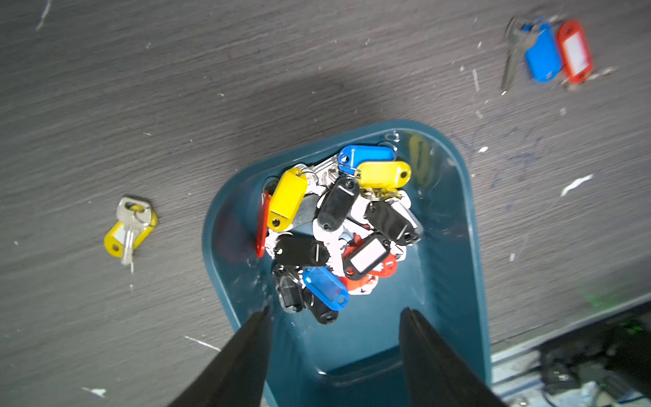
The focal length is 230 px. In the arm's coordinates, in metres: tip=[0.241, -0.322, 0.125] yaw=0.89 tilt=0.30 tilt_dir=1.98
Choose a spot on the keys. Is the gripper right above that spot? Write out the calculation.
Keys: pixel (335, 223)
Where the gripper would land: (313, 240)
Error right in the picture ≈ 0.018 m
Error up in the picture ≈ 0.012 m
Picture right, in the arm's axes = (cos(yaw), sin(yaw)) = (cos(0.89), sin(0.89)) = (0.629, 0.777)
Picture up, in the arm's axes = (-sin(yaw), cos(yaw)) = (-0.777, 0.629)
Move = error right × picture right + error up × picture up = 0.018 × (0.629, 0.777) + 0.012 × (-0.777, 0.629) = (0.002, 0.022) m
Goal = tip + move = (0.241, -0.322) + (0.002, 0.022) = (0.243, -0.300) m
Length of the move = √(0.002² + 0.022²) = 0.022 m
Lined up (within 0.02 m)? 0.022 ≥ 0.02, so no
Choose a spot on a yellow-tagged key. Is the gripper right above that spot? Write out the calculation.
Yellow-tagged key: pixel (130, 229)
Where the gripper would land: (313, 240)
Error right in the picture ≈ -0.144 m
Error up in the picture ≈ 0.009 m
Picture right, in the arm's axes = (cos(yaw), sin(yaw)) = (cos(0.89), sin(0.89)) = (0.629, 0.777)
Picture up, in the arm's axes = (-sin(yaw), cos(yaw)) = (-0.777, 0.629)
Move = error right × picture right + error up × picture up = -0.144 × (0.629, 0.777) + 0.009 × (-0.777, 0.629) = (-0.098, -0.106) m
Goal = tip + move = (0.241, -0.322) + (-0.098, -0.106) = (0.143, -0.428) m
Length of the move = √((-0.098)² + (-0.106)²) = 0.144 m
Lined up (within 0.02 m)? 0.144 ≥ 0.02, so no
